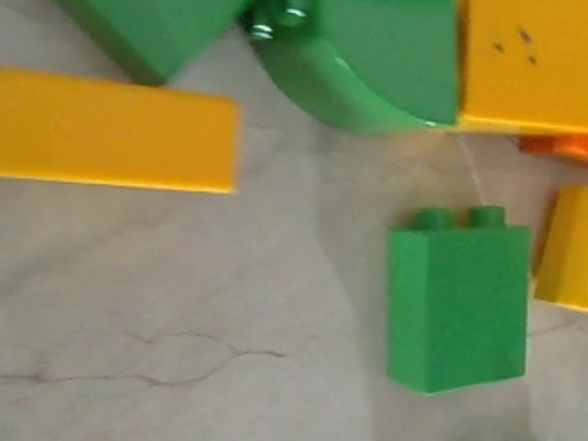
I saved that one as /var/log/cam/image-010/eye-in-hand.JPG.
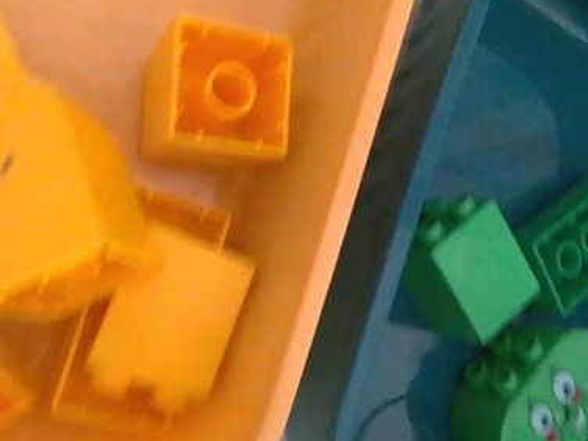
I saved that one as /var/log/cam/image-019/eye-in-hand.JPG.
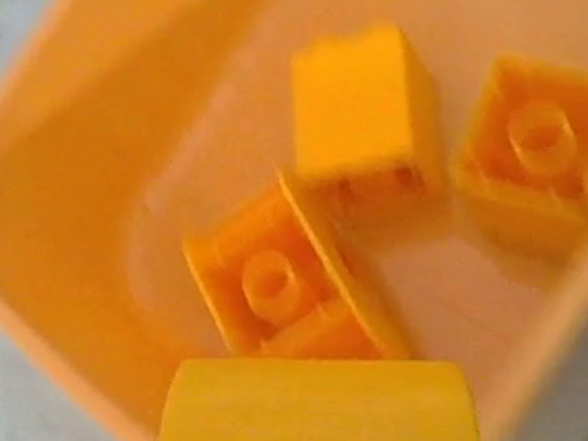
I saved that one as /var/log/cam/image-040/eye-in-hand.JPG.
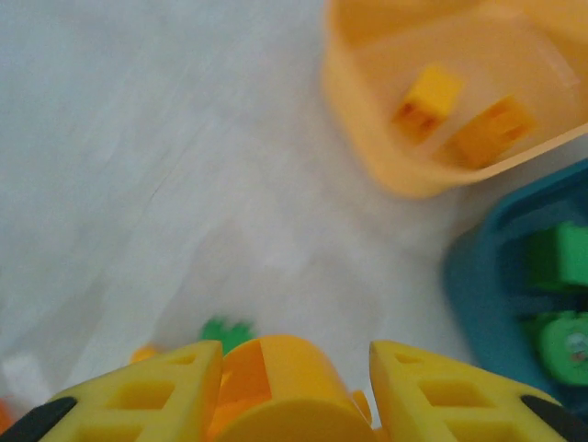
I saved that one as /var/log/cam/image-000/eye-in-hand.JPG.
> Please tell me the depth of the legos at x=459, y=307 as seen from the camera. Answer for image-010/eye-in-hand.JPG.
Around 16.3 cm
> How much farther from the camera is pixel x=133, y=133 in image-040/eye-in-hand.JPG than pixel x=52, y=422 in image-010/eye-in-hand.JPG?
11.4 cm
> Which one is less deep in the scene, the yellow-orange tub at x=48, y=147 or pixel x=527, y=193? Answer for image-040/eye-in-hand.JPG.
Pixel x=527, y=193
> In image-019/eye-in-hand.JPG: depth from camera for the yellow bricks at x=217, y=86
Around 16.8 cm
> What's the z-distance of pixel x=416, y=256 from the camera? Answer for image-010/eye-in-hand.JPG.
Around 16.3 cm
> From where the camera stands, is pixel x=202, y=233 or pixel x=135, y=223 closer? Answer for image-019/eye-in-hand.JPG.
Pixel x=135, y=223
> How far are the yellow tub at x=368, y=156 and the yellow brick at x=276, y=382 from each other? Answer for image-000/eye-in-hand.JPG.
Around 20.4 cm
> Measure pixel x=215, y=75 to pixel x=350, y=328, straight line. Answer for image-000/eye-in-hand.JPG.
Around 21.3 cm
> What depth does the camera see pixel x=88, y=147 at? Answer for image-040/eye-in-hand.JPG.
Around 24.5 cm
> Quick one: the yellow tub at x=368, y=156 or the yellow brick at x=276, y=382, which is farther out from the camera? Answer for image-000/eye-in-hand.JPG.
The yellow tub
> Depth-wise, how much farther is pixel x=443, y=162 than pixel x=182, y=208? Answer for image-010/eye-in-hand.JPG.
Around 2.6 cm
